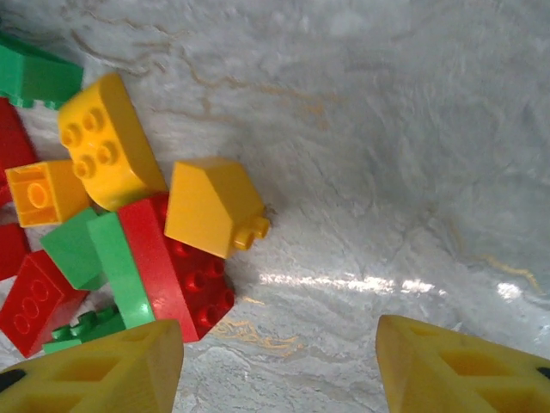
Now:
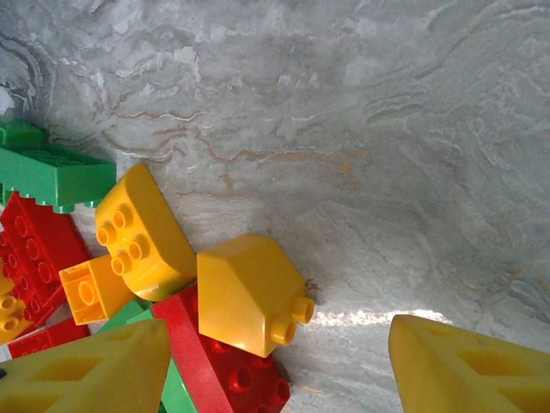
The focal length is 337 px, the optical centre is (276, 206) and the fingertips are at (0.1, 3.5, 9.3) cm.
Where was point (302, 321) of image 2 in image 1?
[258, 237]
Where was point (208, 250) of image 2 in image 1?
[185, 162]
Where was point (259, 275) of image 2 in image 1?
[230, 190]
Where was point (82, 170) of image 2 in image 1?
[50, 66]
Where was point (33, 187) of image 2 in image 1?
out of view
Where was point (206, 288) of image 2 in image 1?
[180, 194]
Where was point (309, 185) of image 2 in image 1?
[283, 119]
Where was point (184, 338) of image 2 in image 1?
[148, 240]
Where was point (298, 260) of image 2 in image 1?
[261, 186]
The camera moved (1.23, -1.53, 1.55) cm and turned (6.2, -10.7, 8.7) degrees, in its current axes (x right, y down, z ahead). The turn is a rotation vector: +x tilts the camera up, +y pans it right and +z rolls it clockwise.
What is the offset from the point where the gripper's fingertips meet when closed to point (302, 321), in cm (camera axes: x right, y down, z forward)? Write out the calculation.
Match in image 1: (258, 237)
Lens distortion: small
Corrected for the turn = (258, 237) rotated by (-6.2, 10.7, -8.7) degrees = (329, 272)
Parallax in y = 272 − 321 = -49 px
Pixels from centre = 272 − 206 = 66 px
Depth = (focal length × move down − pixels from centre × move ahead) / parallax = (337 × (-1.53) − 66 × 1.55) / (-49) = (-515.61 − 102.3) / (-49) = -617.91 / (-49) = 12.6 cm
Right of the camera = (x − centre x) × depth / focal length = (302 − 276) × 12.6 / 337 = 1.0 cm
Down from the camera = (y − centre y) × depth / focal length = (321 − 206) × 12.6 / 337 = 4.3 cm
Offset = (right, down, depth) − fingertips = (1.0, 4.3, 12.6) − (0.1, 3.5, 9.3) = (0.9, 0.8, 3.3) cm
Between the fingers? no
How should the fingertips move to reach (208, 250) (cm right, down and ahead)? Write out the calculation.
Match in image 1: (185, 162)
Lens distortion: small
Corrected for the turn = (185, 162) rotated by (-6.2, 10.7, -8.7) degrees = (248, 209)
Parallax in y = 209 − 250 = -41 px
Pixels from centre = 209 − 206 = 3 px
Depth = (focal length × move down − pixels from centre × move ahead) / parallax = (337 × (-1.53) − 3 × 1.55) / (-41) = (-515.61 − 4.65) / (-41) = -520.26 / (-41) = 12.7 cm
Right of the camera = (x − centre x) × depth / focal length = (208 − 276) × 12.7 / 337 = -2.6 cm
Down from the camera = (y − centre y) × depth / focal length = (250 − 206) × 12.7 / 337 = 1.7 cm
Offset = (right, down, depth) − fingertips = (-2.6, 1.7, 12.7) − (0.1, 3.5, 9.3) = (-2.7, -1.8, 3.4) cm
Between the fingers? no
